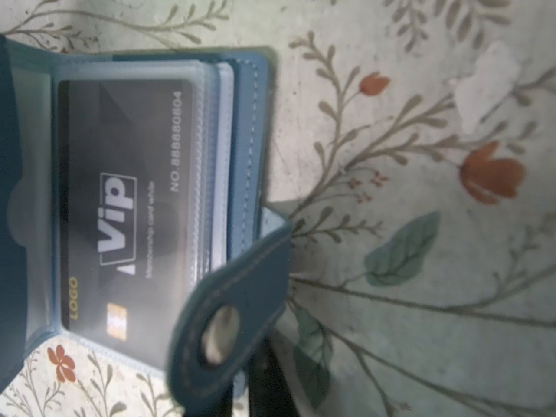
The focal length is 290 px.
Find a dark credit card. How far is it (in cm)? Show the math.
Position in the image: (125, 185)
Edges: (126, 80), (126, 354)
Size in the image = 354 - 80 = 274 px
True size: about 8.7 cm
Depth = focal length * true size / size in the image = 290 * 8.7 / 274 = 9.2 cm
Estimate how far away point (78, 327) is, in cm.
10.9
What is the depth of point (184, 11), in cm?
9.2
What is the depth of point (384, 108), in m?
0.073
